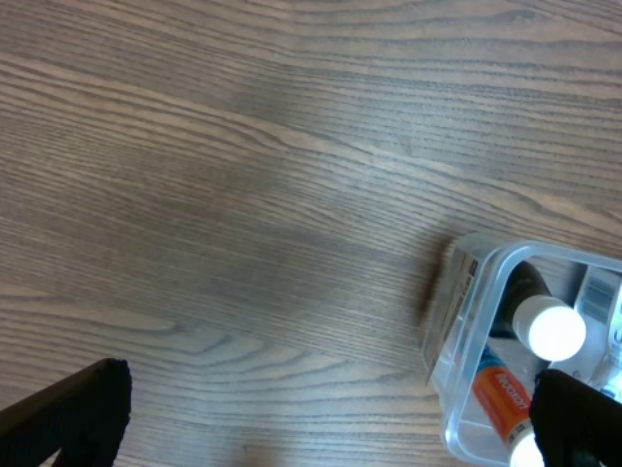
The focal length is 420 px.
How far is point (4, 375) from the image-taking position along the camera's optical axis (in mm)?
328

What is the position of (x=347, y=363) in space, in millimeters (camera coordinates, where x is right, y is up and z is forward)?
(29, -102, 328)

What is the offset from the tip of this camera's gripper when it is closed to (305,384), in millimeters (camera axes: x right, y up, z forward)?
(-8, -85, 236)

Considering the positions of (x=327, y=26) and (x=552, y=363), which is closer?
(x=327, y=26)

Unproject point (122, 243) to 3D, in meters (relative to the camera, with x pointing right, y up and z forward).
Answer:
(-0.137, -0.007, 0.312)

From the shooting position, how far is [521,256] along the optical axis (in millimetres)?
216

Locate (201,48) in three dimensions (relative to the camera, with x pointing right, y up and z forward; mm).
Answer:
(-74, 126, 291)

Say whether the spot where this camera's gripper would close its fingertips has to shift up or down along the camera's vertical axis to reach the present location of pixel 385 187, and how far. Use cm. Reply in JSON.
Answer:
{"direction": "up", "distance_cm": 6.8}

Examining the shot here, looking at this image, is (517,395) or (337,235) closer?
(517,395)

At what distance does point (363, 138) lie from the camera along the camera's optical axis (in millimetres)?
301

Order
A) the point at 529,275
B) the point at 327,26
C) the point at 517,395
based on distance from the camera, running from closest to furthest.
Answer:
the point at 517,395 → the point at 529,275 → the point at 327,26

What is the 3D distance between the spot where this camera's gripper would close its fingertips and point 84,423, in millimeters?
48

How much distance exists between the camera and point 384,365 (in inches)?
12.95

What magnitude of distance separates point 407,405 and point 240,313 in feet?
0.503

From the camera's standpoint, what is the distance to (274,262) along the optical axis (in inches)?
12.40

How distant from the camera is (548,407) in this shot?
8.6 centimetres

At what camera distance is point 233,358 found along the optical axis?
327 mm

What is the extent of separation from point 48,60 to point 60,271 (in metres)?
0.147

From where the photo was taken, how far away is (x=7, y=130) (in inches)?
11.77

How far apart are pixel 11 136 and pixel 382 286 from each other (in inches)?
11.21

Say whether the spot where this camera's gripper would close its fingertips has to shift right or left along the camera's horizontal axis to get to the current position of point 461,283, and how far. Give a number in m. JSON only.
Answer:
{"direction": "right", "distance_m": 0.095}

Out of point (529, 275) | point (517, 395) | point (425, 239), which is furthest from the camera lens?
point (425, 239)

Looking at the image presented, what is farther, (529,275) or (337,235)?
(337,235)

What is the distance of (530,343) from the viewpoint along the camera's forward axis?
20.5 centimetres

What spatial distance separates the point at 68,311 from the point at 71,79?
0.547 ft

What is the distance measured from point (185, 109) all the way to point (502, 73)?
225 mm

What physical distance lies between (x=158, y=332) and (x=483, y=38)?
32.0 centimetres
